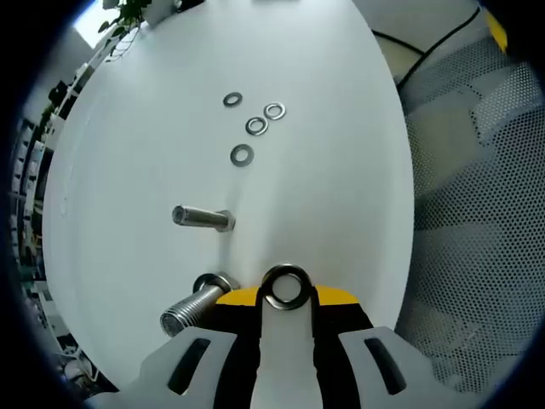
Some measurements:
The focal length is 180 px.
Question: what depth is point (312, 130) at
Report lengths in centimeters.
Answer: about 14 cm

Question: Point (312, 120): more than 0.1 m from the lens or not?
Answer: yes

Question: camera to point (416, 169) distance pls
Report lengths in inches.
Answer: about 6 in

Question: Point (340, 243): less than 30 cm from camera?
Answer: yes

